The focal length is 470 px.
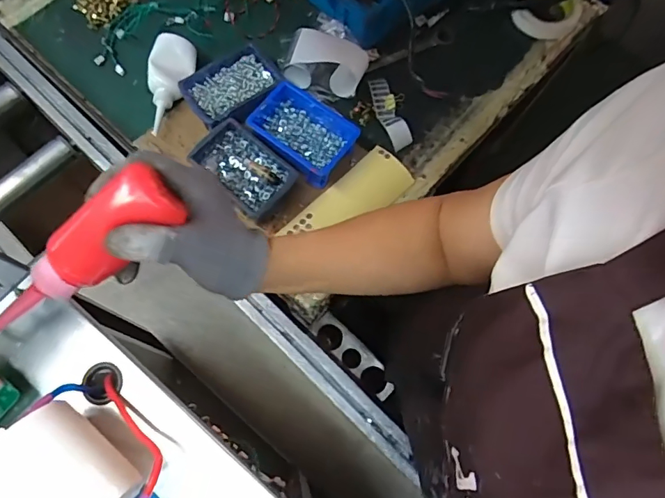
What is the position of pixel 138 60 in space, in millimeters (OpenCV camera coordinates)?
(-326, -317, 767)

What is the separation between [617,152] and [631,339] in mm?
89

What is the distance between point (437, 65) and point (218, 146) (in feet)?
1.37

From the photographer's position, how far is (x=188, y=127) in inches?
28.60

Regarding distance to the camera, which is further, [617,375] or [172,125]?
[172,125]

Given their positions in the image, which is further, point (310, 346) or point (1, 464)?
point (310, 346)

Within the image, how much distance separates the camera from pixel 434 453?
471 mm

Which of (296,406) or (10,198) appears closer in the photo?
(296,406)

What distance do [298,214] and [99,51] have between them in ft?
1.46

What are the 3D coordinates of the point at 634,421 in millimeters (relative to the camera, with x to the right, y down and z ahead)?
(129, 74, 214)

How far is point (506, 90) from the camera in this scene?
0.82m

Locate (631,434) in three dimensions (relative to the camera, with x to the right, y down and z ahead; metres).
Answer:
(0.127, 0.079, 0.212)

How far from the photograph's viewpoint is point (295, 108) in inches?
28.75

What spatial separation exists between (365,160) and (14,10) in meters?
0.66

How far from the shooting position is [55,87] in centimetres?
75.8

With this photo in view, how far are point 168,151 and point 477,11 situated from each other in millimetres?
615

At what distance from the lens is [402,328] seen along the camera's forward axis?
71.5cm

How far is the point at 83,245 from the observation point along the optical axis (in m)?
0.28

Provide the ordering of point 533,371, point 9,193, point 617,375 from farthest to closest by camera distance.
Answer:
1. point 9,193
2. point 533,371
3. point 617,375

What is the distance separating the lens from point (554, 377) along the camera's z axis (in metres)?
0.25

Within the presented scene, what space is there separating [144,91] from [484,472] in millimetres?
723

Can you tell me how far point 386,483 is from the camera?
0.62 meters

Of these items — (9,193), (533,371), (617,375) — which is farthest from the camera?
(9,193)
